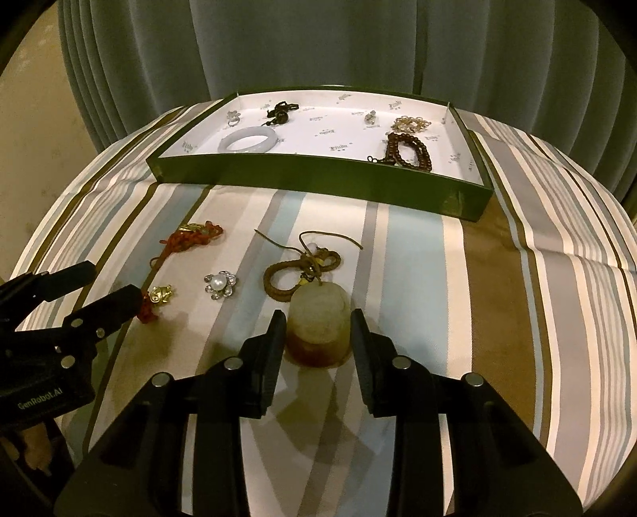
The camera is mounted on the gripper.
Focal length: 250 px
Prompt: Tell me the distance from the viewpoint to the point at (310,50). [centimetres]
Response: ~49.6 cm

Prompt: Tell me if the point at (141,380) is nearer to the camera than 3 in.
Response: no

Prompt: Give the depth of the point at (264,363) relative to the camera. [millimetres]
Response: ~79 mm

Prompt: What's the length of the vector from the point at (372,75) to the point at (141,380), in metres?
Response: ~0.755 m

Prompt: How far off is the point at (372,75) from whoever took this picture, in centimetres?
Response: ~52.5 cm

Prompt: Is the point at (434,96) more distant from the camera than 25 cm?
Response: yes

